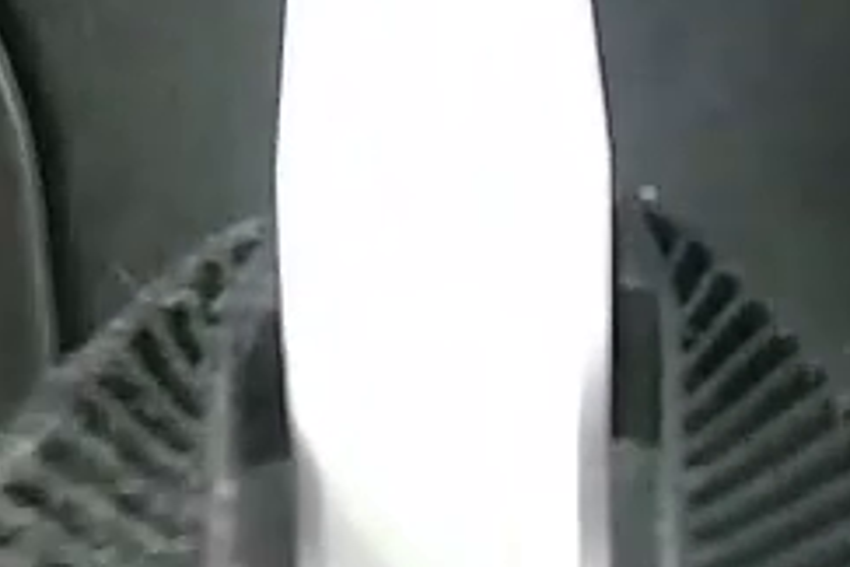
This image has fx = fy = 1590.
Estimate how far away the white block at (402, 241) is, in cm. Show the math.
Actual span ≈ 2.4 cm
Endpoints: (278, 241), (610, 241)
Span in pixels = 610 - 278 = 332 px
Depth = focal length * actual span / span in pixels = 1590 * 2.4 / 332 = 11.5 cm
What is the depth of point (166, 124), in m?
0.198
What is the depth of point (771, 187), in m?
0.183
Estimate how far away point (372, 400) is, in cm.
11.4
